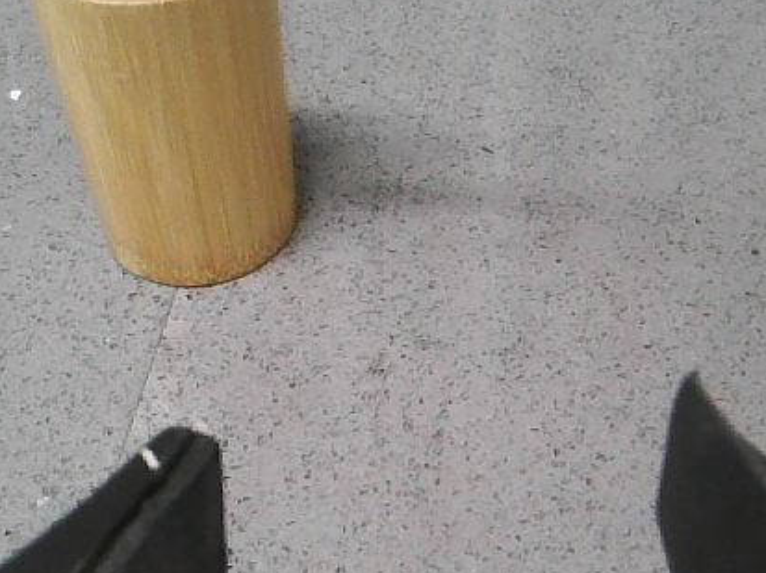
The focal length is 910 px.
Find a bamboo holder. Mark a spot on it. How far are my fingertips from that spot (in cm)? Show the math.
Where the fingertips would meet: pixel (442, 486), depth ~ 11.7 cm
Bamboo holder: pixel (167, 63), depth ~ 29.2 cm
Ahead = object depth - fingertip depth = 29.2 - 11.7 = 17.5 cm
Right of the fingertips ~ -8.3 cm
Down from the fingertips ~ -8.7 cm
Total distance = sqrt(ahead**2 + right**2 + down**2) = sqrt(17.5**2 + (-8.3)**2 + (-8.7)**2) = 21.2 cm
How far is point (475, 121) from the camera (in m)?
0.448
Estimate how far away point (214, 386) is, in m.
0.338
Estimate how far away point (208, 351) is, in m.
0.349
